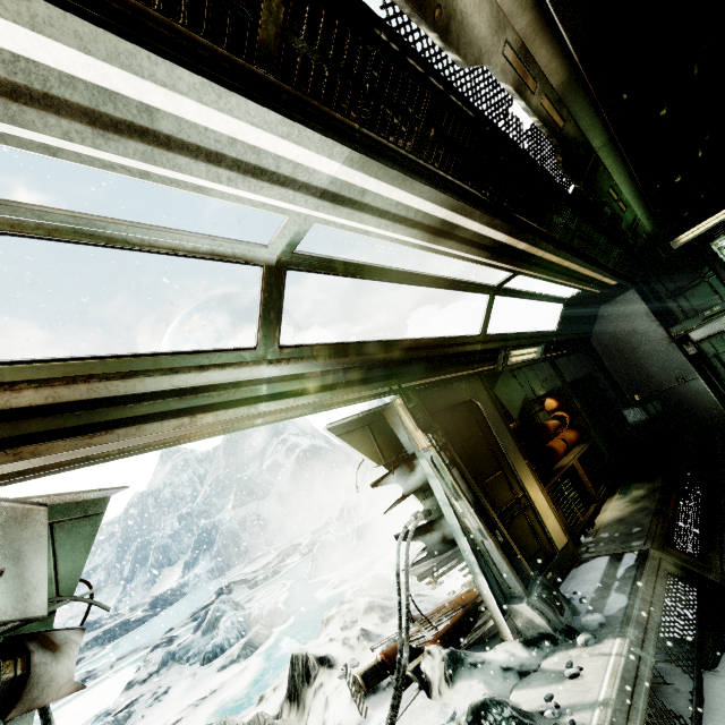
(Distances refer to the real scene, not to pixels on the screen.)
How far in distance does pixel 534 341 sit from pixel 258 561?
34.9 m

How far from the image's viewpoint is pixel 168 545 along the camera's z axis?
4916 centimetres

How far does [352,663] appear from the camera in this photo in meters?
4.84

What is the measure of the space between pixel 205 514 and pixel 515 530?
62033 millimetres

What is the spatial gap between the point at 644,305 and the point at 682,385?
225cm

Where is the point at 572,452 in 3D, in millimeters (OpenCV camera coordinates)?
(3865, 1657, 6668)

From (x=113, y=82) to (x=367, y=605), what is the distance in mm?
7096

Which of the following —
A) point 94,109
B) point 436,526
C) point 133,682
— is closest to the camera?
point 94,109

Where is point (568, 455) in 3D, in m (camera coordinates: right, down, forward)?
(3.71, 1.69, 6.54)

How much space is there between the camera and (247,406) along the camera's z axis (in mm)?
2734

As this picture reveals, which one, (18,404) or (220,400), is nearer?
(18,404)

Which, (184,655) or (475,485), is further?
(184,655)

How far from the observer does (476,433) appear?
471 cm

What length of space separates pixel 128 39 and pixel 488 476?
4689 millimetres

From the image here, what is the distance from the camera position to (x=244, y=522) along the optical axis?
147ft

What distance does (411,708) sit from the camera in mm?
3285

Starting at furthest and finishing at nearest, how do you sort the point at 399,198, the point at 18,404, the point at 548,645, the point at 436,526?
the point at 436,526, the point at 548,645, the point at 399,198, the point at 18,404

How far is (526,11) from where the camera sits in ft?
7.79

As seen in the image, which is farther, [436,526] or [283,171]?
[436,526]

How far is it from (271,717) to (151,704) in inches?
269

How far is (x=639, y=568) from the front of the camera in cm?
386

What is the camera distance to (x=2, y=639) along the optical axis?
1.95m

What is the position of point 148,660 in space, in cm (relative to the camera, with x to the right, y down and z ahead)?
(-850, 1188, 1443)
